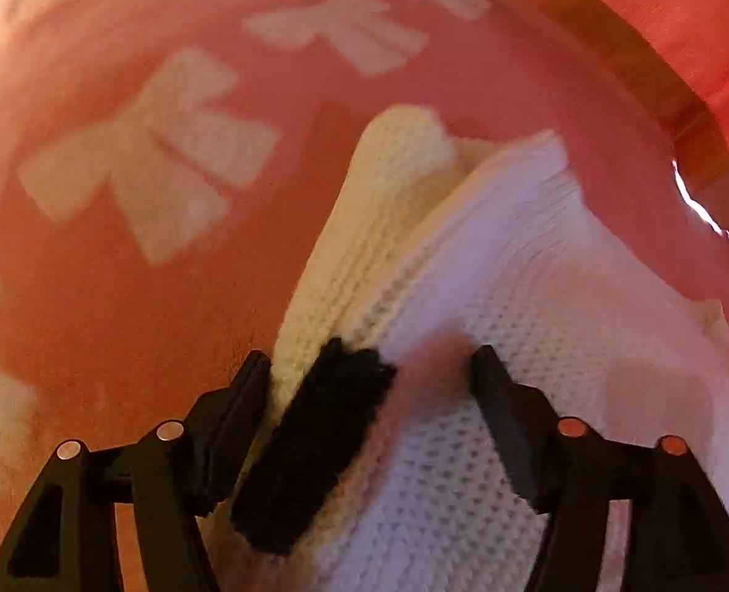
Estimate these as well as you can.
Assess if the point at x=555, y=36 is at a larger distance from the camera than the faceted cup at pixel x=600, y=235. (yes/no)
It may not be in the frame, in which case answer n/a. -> n/a
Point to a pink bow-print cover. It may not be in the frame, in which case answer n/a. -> x=63, y=285
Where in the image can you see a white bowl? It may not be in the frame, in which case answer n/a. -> n/a
